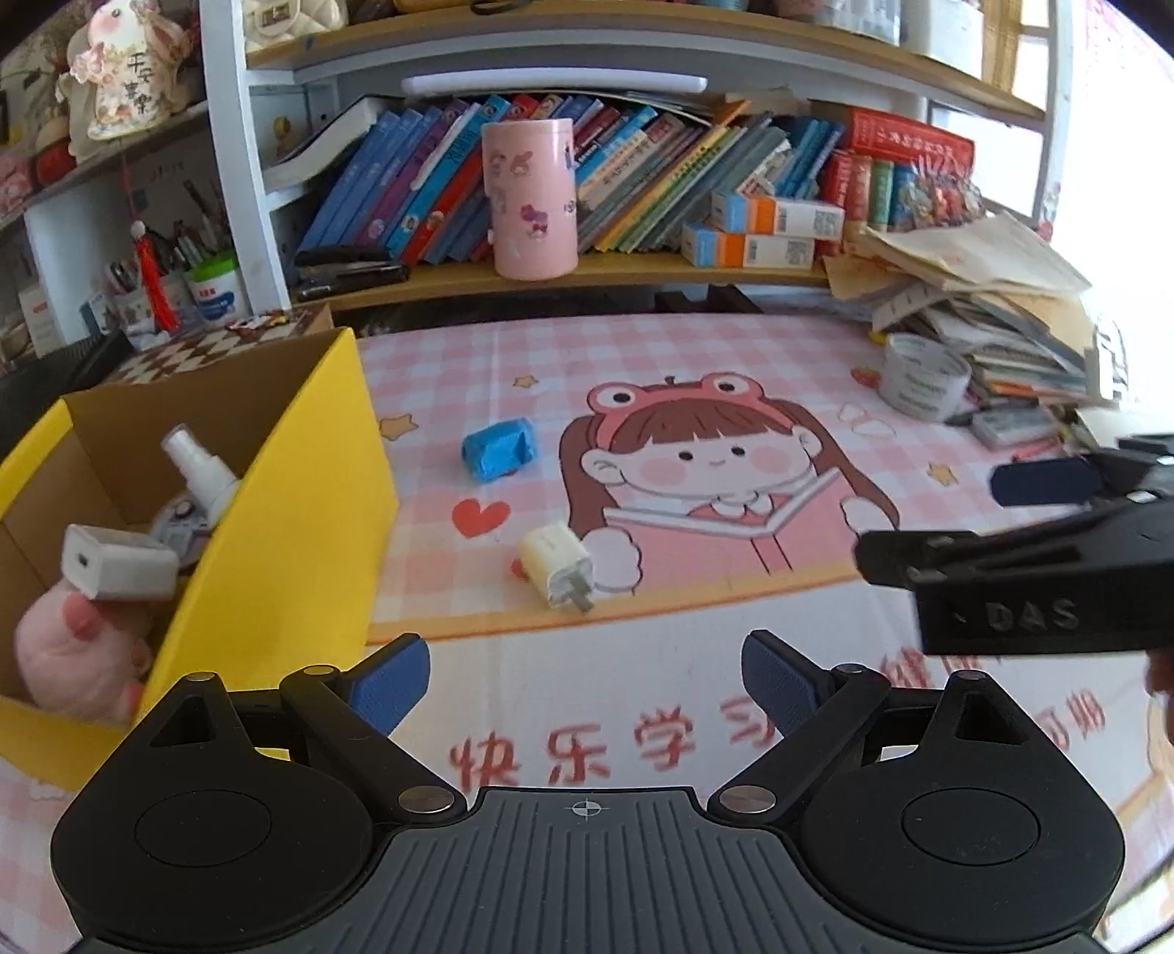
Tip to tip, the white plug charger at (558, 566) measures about 0.046m.
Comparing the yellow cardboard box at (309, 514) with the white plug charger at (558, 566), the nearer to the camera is the yellow cardboard box.
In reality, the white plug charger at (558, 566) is 0.030m wide.
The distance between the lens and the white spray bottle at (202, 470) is 0.204m.
